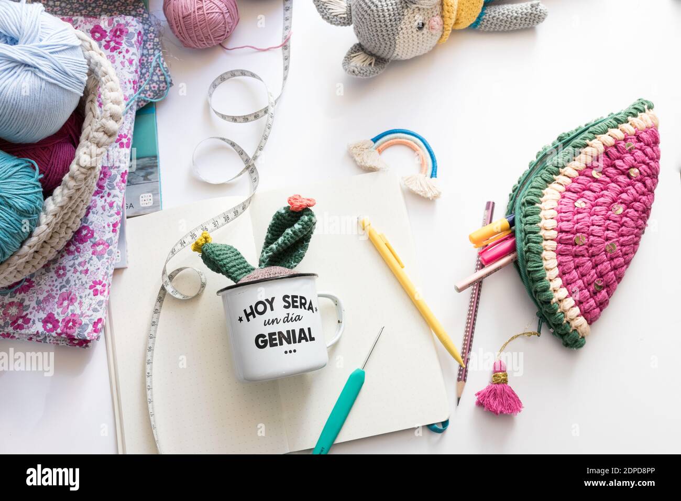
Operator: The dotted notebook page at [365, 312] vs the striped pencil: which is larger in real life?
Robot: The dotted notebook page
Operator: What's the physical length of the yellow pen at [408, 285]?
Robot: Around 5.9 inches
Operator: How much is the width of the yellow pen at [408, 285]?
Robot: Around 0.3 inches
Operator: Not the length, the width: how wide is the open notebook?
Robot: Around 9.9 inches
Operator: What's the minimum gripper opening that fits around the striped pencil?
Robot: Around 0.3 inches
